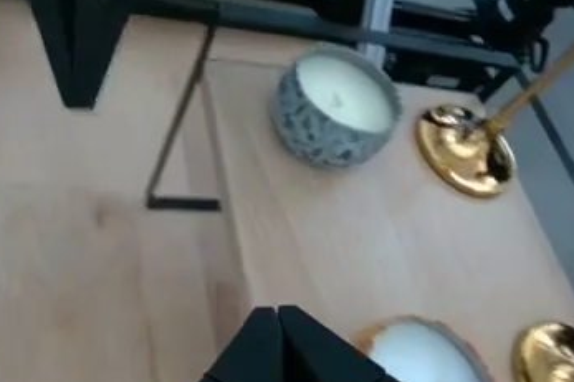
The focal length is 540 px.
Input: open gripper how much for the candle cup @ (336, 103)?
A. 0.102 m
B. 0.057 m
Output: B. 0.057 m
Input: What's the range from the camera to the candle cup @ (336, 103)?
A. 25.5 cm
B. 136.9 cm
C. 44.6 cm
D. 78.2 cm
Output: A. 25.5 cm
